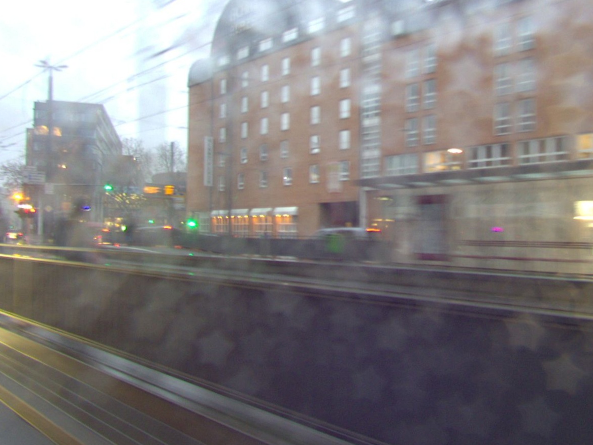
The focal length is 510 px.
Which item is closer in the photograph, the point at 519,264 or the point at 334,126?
the point at 519,264

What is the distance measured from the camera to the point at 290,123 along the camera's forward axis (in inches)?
2015

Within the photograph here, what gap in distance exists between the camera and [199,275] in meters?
17.7

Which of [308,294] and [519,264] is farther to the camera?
[519,264]

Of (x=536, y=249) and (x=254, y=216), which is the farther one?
(x=254, y=216)

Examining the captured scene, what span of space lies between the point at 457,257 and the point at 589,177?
4453mm

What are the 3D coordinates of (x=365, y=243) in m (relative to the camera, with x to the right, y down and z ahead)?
(2.53, 0.74, 18.29)

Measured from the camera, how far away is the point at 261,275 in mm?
17086

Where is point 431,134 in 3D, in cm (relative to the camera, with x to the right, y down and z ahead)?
(1122, -704, 4099)

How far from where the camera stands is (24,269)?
20621 mm

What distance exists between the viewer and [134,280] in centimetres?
1587

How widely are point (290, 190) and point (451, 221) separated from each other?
36.0m

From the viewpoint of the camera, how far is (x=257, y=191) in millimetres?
54892

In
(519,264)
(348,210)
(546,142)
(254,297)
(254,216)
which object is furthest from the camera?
(254,216)

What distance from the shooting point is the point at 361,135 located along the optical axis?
44.2 meters

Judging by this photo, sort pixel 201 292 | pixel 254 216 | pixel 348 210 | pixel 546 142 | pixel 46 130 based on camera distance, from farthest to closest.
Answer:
pixel 254 216
pixel 348 210
pixel 46 130
pixel 546 142
pixel 201 292

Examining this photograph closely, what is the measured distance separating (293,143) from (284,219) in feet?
24.8

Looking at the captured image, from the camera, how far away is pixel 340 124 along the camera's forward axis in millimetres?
45996

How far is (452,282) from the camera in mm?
11867

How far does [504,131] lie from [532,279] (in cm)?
2712

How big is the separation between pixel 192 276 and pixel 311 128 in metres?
33.8

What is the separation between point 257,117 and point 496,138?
91.9 ft

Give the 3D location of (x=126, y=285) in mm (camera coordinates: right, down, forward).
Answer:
(-4554, 1648, 14269)
